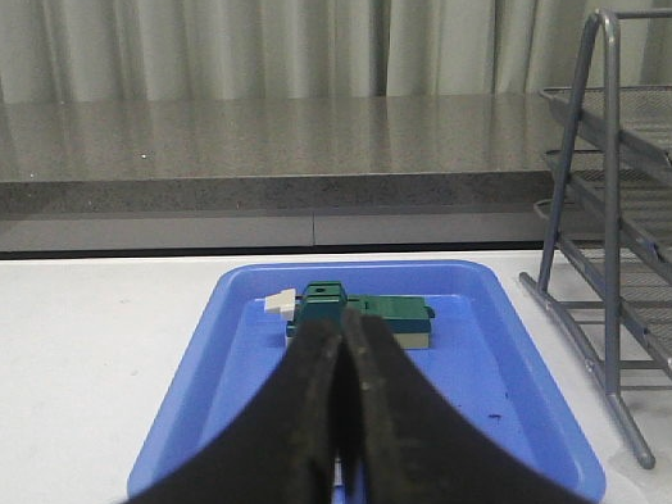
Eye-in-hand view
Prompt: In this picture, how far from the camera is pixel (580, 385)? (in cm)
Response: 48.3 centimetres

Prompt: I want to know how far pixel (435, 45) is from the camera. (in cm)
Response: 121.7 centimetres

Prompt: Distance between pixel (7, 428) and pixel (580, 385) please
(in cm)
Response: 41.7 centimetres

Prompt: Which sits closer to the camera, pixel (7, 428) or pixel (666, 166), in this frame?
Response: pixel (666, 166)

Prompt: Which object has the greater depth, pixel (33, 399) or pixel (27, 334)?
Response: pixel (27, 334)

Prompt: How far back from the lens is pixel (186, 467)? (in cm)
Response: 7.2 centimetres

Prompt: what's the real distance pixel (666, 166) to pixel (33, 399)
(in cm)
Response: 46.5 centimetres

